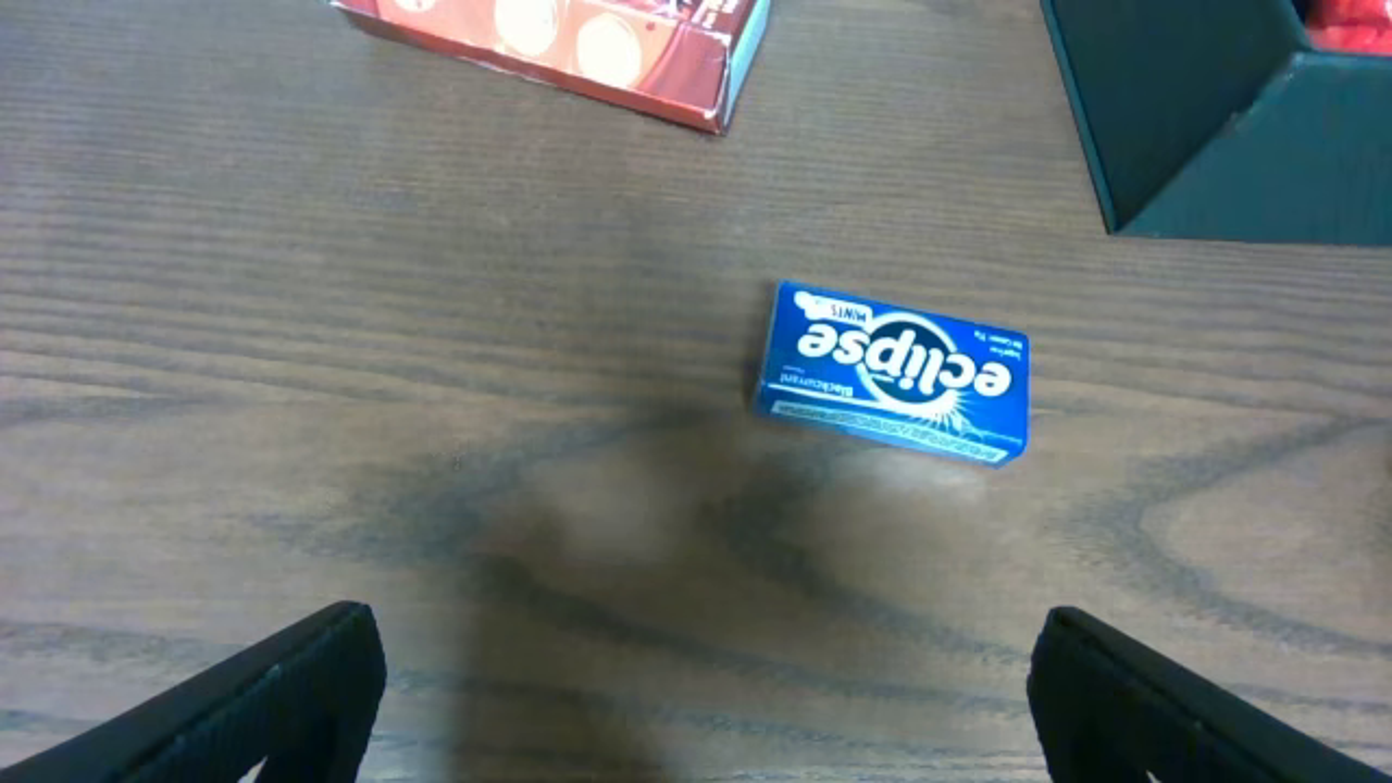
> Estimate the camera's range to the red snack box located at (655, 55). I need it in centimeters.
around 22.7 centimeters
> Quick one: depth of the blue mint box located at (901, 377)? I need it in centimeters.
around 19.8 centimeters
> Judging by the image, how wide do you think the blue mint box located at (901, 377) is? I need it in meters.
around 0.039 meters
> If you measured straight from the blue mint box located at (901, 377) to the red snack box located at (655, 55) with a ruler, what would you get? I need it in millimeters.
around 129 millimeters
